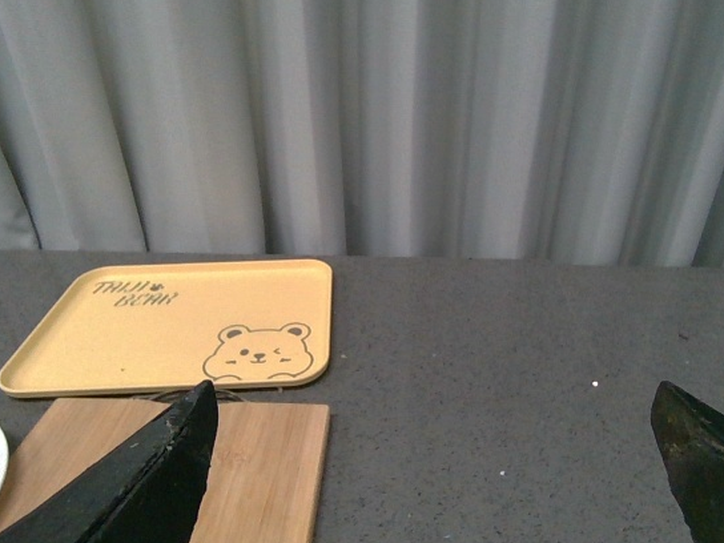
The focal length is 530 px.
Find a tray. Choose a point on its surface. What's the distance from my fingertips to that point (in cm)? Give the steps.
Where the fingertips would meet: pixel (421, 395), depth ≈ 10.0 cm
Tray: pixel (241, 324), depth ≈ 57.7 cm
Ahead = object depth - fingertip depth = 57.7 - 10.0 = 47.7 cm
Right of the fingertips ≈ -15.9 cm
Down from the fingertips ≈ 2.9 cm
Straight-line distance = √(ahead² + right² + down²) = √(47.7² + (-15.9)² + 2.9²) = 50.4 cm
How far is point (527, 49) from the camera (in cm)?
58.4
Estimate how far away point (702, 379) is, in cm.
50.0
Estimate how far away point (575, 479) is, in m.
0.40
